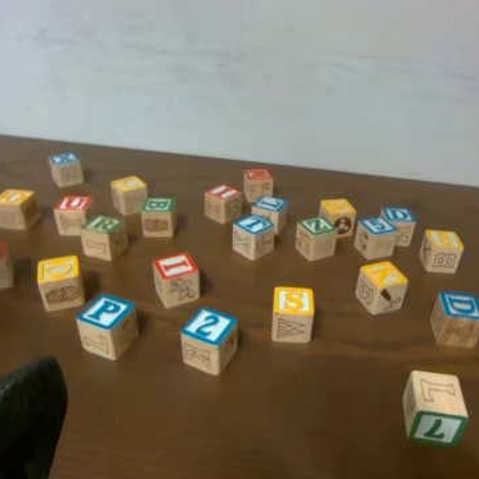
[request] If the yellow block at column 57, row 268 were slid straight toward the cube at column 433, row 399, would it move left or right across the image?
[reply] Right.
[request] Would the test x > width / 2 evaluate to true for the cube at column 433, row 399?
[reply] Yes.
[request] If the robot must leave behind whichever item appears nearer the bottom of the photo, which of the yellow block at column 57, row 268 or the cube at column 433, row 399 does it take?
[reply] The yellow block.
